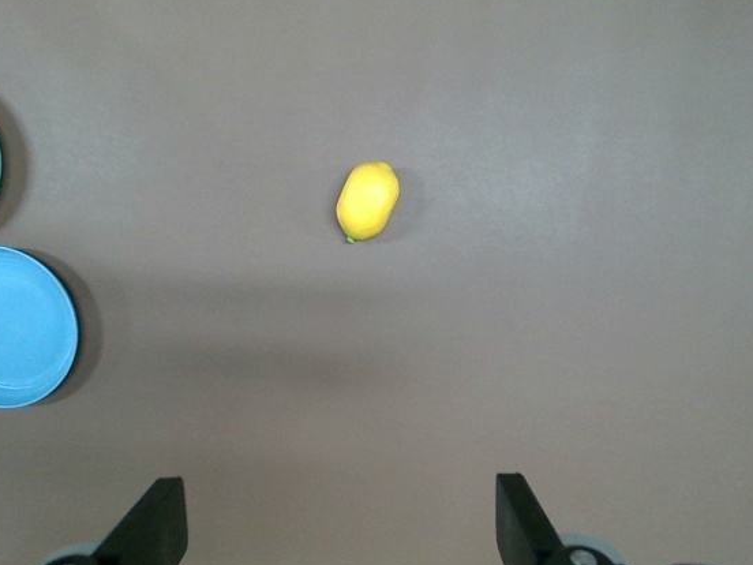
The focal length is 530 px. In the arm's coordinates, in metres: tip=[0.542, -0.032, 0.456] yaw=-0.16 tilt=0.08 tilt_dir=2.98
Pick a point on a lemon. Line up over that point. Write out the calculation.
Lemon: at (371, 189)
Going straight down, the gripper lands at: (394, 296)
Offset right in the picture ≈ -0.019 m
Offset up in the picture ≈ 0.117 m
Picture right, in the arm's axes = (cos(yaw), sin(yaw)) = (cos(-0.16), sin(-0.16)) = (0.987, -0.159)
Picture up, in the arm's axes = (-sin(yaw), cos(yaw)) = (0.159, 0.987)
Move = offset right × picture right + offset up × picture up = -0.019 × (0.987, -0.159) + 0.117 × (0.159, 0.987) = (0.000, 0.119) m
New position = tip + move = (0.542, -0.032) + (0.000, 0.119) = (0.542, 0.087) m
Distance to move = √(0.000² + 0.119²) = 0.119 m
Lined up before moving (within 0.02 m)? 0.119 ≥ 0.02, so no
